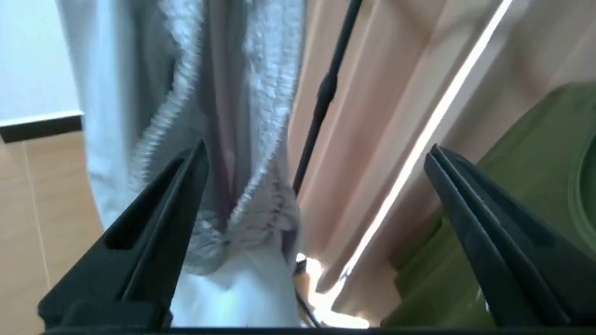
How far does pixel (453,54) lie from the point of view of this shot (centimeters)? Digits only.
51.5

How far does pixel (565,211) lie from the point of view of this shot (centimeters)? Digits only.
32.2

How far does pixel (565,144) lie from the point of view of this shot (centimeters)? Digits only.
35.5

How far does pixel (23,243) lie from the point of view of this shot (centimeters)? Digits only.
112.2

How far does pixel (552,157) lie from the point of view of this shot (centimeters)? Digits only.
37.0

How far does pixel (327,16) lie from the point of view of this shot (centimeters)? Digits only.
66.0

